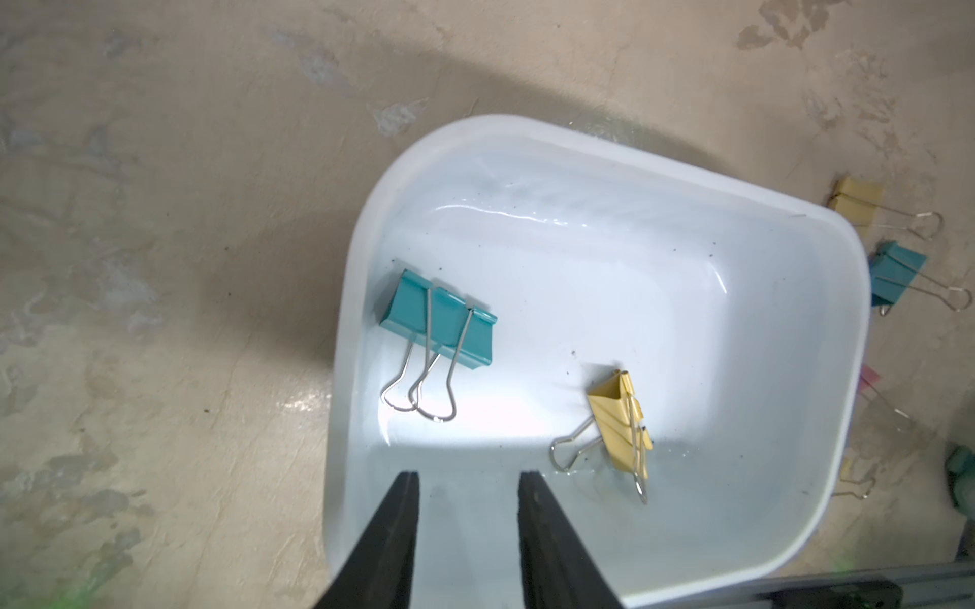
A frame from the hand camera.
Q: Is the separation between the yellow binder clip near column 622, row 423 and the tool tip below 20 cm? Return a boolean.
A: true
Q: Give me the fingertip distance to the teal binder clip near column 440, row 330. Answer in cm. No need to be exact.
A: I estimate 7 cm.
